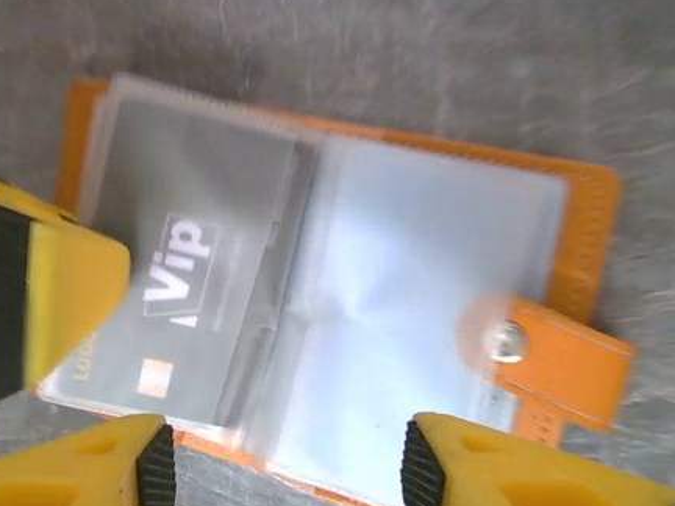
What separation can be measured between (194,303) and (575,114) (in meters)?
0.112

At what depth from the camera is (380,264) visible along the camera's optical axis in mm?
158

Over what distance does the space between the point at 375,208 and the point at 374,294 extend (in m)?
0.022

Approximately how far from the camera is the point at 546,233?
15.1 centimetres

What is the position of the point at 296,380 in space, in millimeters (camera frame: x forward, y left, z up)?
(168, 12, -34)

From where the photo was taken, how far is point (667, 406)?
15.8 cm

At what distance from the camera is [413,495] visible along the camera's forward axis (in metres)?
0.094

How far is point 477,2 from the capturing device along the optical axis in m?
0.159

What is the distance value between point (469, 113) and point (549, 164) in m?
0.024

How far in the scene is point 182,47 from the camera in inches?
7.12

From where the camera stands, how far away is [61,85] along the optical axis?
19.3cm

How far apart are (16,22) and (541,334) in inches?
7.53

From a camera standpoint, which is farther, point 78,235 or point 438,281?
point 438,281

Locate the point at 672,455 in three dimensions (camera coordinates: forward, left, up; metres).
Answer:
(0.159, -0.081, -0.049)

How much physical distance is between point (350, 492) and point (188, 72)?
5.08 inches

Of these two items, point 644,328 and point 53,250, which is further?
point 644,328

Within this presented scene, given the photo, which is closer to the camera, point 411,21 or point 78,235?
point 78,235

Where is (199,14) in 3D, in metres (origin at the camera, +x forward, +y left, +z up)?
(0.178, 0.042, 0.073)

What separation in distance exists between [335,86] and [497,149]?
4.7cm

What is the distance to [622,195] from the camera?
15.5 cm

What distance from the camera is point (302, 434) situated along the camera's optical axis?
16.9 cm
